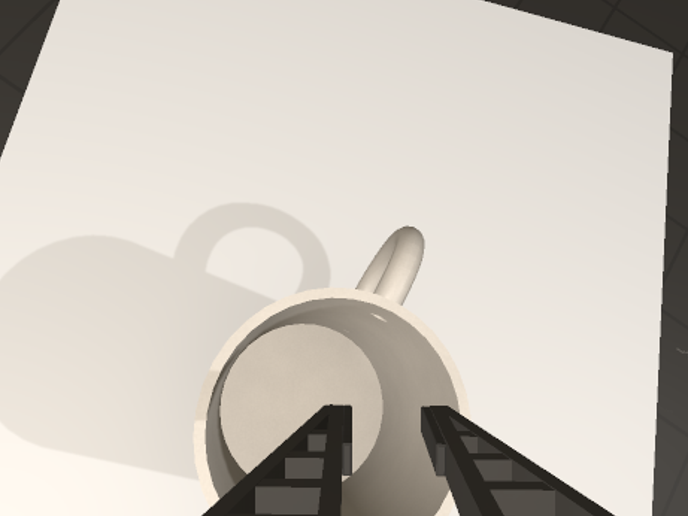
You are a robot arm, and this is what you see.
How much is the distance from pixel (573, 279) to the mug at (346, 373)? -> 12.3 cm
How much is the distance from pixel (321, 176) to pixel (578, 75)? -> 15.5 cm
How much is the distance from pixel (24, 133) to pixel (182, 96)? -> 7.2 cm
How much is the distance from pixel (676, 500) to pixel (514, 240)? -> 14.0 cm
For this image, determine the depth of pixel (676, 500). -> 28.6 cm
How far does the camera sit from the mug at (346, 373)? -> 26.7 cm
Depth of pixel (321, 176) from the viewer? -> 28.6 cm
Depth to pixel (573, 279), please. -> 29.7 cm
